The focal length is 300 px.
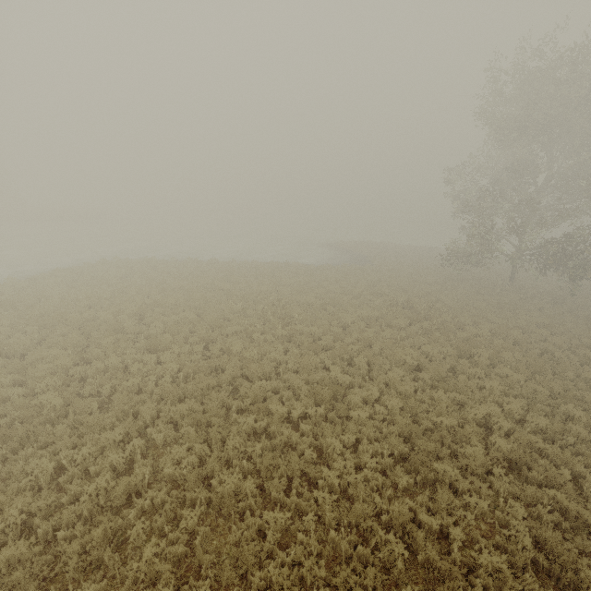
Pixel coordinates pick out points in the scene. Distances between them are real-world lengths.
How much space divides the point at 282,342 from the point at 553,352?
44.0ft

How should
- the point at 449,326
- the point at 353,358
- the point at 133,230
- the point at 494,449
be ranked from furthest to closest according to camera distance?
the point at 133,230 > the point at 449,326 > the point at 353,358 > the point at 494,449

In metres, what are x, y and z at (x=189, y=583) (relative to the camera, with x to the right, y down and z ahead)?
(-1.85, 5.02, 5.16)

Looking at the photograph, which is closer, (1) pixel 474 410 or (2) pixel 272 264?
(1) pixel 474 410

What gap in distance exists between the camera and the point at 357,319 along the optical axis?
16.7 m

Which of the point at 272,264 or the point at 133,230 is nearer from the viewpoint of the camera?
the point at 272,264

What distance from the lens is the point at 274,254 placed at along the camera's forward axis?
3478 centimetres

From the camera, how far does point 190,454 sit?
7.74 meters

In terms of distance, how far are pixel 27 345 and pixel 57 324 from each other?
7.74ft

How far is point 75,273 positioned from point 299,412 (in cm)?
1945

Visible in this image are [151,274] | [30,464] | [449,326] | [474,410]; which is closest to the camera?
[30,464]

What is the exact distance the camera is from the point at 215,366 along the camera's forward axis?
38.7 feet

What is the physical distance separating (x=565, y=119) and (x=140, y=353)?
29262 millimetres

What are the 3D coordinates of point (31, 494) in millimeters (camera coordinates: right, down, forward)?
(-5705, 4306, 6395)

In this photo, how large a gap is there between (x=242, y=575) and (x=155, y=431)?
14.1ft

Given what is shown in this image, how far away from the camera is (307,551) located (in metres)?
5.95

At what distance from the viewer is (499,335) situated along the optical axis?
52.8 feet

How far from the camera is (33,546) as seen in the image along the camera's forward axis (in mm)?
5711

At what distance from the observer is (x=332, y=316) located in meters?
16.3

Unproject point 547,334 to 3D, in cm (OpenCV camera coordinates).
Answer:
(1372, 214, 1611)

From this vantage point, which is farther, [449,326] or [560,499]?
[449,326]
